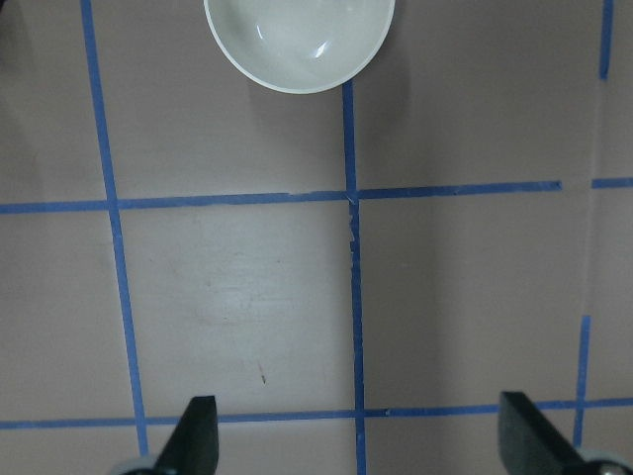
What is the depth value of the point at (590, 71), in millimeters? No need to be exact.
Approx. 433 mm.

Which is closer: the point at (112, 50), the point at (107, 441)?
The point at (112, 50).

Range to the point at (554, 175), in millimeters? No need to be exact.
Approx. 452 mm.

